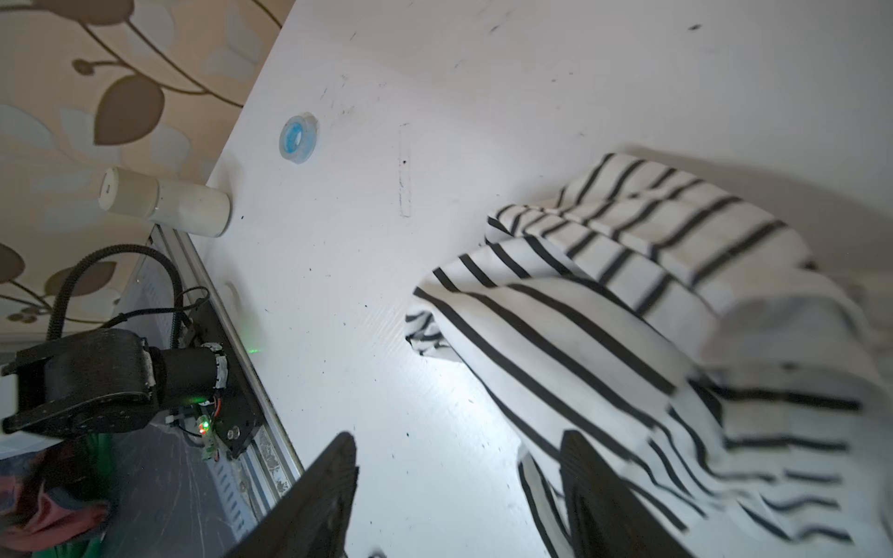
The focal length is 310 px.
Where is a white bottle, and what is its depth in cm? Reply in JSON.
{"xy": [163, 200], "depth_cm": 38.0}
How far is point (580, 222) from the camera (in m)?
0.154
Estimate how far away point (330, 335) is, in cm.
32.8
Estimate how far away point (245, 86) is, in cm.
50.5
